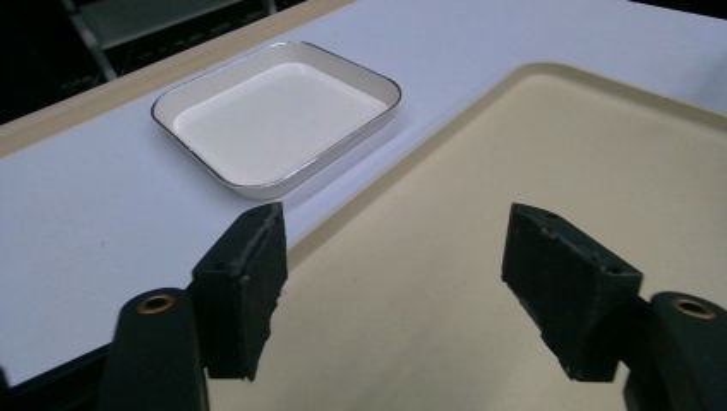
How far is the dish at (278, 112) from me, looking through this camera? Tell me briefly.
Depth: 30.2 centimetres.
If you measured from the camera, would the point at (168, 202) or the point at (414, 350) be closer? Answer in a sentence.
I'd say the point at (414, 350).
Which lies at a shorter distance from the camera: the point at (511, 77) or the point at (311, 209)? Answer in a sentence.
Pretty sure it's the point at (311, 209).
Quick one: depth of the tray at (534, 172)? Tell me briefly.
Depth: 24.3 centimetres.
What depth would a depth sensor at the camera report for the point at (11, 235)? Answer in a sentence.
It's roughly 23.0 centimetres from the lens.
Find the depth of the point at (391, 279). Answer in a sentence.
It's roughly 19.6 centimetres from the lens.
